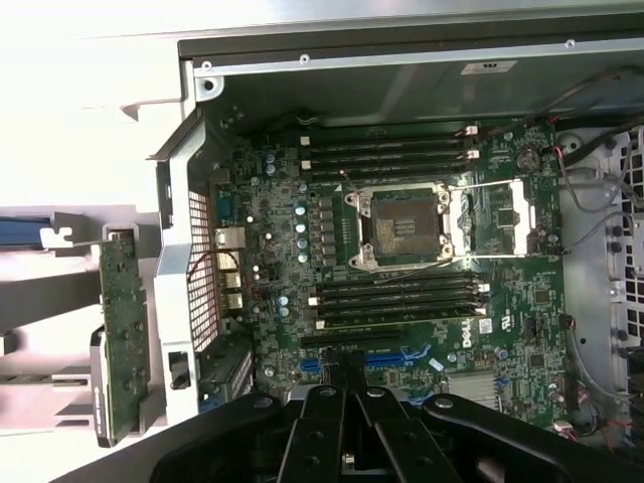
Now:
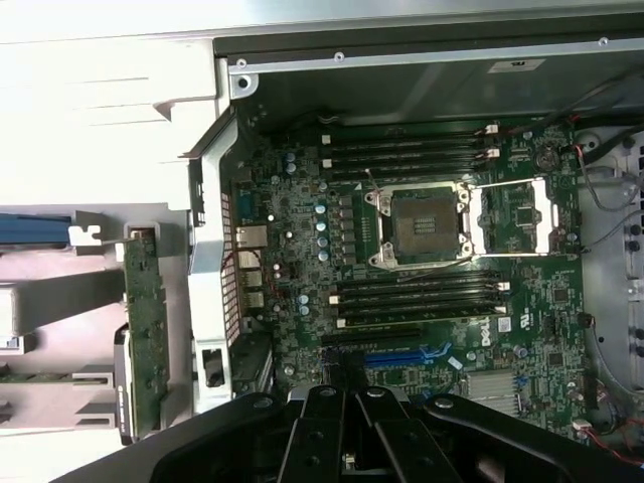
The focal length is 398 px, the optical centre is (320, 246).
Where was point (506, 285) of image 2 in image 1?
[486, 286]
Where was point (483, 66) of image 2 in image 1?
[455, 68]
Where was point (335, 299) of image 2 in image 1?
[314, 300]
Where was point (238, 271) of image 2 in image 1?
[217, 272]
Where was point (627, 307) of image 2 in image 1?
[609, 308]
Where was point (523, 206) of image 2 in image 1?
[504, 208]
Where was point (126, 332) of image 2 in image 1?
[102, 334]
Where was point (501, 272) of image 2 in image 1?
[482, 273]
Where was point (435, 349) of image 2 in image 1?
[415, 351]
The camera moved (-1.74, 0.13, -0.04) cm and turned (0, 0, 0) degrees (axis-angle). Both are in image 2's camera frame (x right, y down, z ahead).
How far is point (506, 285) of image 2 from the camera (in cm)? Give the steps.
Same point in image 1: (486, 286)
Lens distortion: small
Corrected for the turn = (486, 286) rotated by (0, 0, 0) degrees = (486, 286)
Shift in x = 486 − 506 = -20 px
Pixels from centre = 486 − 320 = 166 px
Depth = (focal length × move right − pixels from centre × move ahead) ÷ shift = (398 × (-1.74) − 166 × (-0.04)) ÷ (-20) = (-692.52 − (-6.64)) ÷ (-20) = -685.88 ÷ (-20) = 34.3 cm
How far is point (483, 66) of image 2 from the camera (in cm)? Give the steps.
Same point in image 1: (455, 68)
Lens distortion: small
Corrected for the turn = (455, 68) rotated by (0, 0, 0) degrees = (455, 68)
Shift in x = 455 − 483 = -28 px
Pixels from centre = 455 − 320 = 135 px
Depth = (focal length × move right − pixels from centre × move ahead) ÷ shift = (398 × (-1.74) − 135 × (-0.04)) ÷ (-28) = (-692.52 − (-5.4)) ÷ (-28) = -687.12 ÷ (-28) = 24.5 cm
